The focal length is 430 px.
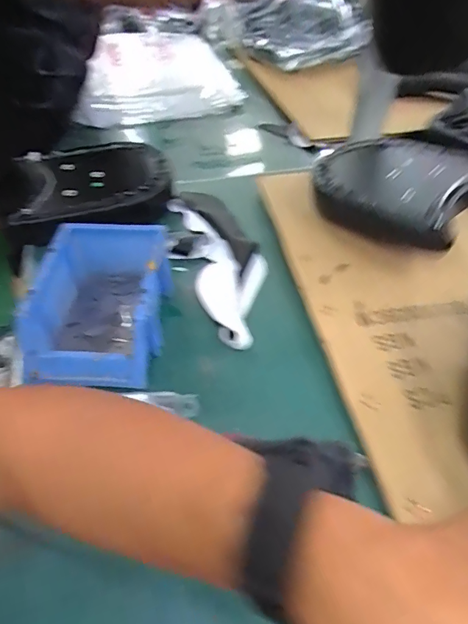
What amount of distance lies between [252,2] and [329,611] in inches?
43.01

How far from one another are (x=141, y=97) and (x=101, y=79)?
171mm

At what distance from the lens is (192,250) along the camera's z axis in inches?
21.85

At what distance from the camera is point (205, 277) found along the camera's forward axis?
528 millimetres

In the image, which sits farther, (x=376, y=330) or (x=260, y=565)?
(x=376, y=330)

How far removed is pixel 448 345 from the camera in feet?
1.466

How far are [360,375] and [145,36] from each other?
0.945 meters

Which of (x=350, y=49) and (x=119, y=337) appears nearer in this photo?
(x=119, y=337)

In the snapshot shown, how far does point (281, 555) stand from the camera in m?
0.154

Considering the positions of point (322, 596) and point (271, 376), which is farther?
point (271, 376)

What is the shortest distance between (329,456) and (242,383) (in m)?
0.273

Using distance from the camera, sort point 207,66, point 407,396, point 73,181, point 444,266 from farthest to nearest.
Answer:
point 207,66
point 73,181
point 444,266
point 407,396

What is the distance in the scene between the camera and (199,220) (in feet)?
2.012

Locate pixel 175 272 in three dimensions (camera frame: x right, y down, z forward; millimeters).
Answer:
(-75, -50, 553)

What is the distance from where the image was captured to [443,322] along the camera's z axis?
1.548 ft

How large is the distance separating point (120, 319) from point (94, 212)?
0.167 meters

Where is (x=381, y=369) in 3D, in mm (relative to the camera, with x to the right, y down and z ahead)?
(146, 57, 427)

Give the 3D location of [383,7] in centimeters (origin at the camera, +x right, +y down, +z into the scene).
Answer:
(16.2, -32.9, 46.8)

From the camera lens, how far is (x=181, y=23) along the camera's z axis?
3.278 feet

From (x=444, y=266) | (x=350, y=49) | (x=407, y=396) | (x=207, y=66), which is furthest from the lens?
(x=207, y=66)

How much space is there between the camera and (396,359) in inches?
17.12

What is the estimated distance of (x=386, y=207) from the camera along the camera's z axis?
0.512 metres

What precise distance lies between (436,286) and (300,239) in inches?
6.60
